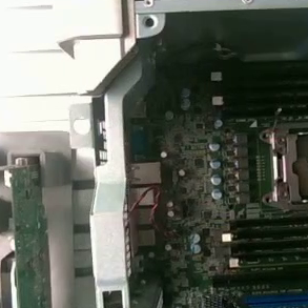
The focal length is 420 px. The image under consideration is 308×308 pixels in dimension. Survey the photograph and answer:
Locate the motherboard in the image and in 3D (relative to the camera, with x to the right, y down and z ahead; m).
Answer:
[217,158], at (0.055, 0.004, 0.354)

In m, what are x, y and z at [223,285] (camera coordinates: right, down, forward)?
(0.060, 0.113, 0.346)

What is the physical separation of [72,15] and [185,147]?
168mm

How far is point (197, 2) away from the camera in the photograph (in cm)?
21.3

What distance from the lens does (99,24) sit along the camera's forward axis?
21.5 centimetres

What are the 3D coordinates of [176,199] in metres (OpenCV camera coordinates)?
(0.020, 0.039, 0.355)

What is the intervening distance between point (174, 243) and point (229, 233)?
0.163 ft

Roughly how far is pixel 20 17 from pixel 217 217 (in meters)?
0.252

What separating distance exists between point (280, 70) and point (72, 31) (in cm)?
19.9

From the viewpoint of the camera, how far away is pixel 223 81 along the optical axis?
349mm

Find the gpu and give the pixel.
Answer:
(29, 263)

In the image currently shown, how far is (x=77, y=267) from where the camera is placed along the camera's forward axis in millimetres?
381

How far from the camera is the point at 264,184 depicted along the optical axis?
1.148 feet

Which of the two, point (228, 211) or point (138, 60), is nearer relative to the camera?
point (138, 60)

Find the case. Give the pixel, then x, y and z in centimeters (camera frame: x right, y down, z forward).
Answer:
(110, 188), at (-2.2, 1.9, 22.3)

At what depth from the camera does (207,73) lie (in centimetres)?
35.0

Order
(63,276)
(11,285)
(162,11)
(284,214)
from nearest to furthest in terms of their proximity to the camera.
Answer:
(162,11)
(11,285)
(284,214)
(63,276)

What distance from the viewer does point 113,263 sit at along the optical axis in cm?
20.9

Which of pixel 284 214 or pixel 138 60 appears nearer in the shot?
pixel 138 60

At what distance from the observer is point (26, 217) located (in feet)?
1.049
